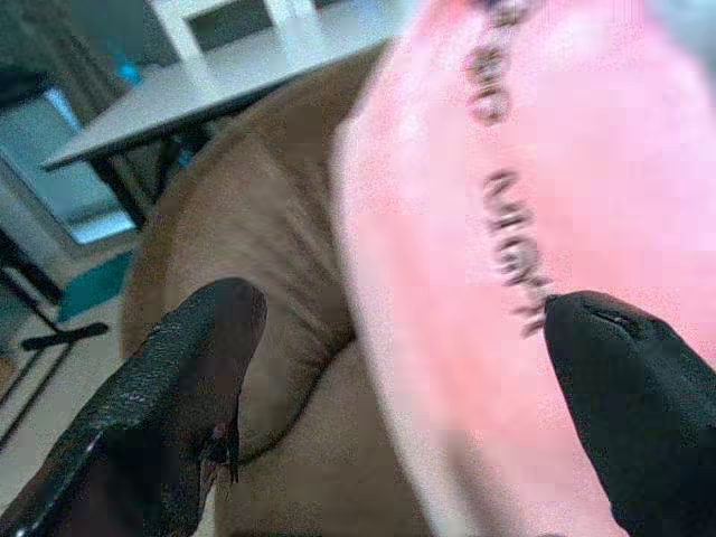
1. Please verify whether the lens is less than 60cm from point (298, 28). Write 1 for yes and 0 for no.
0
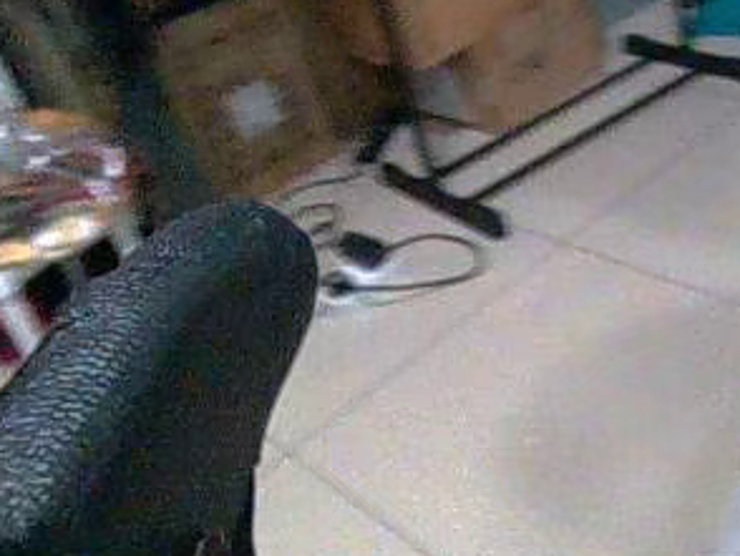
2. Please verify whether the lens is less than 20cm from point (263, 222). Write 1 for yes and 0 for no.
1
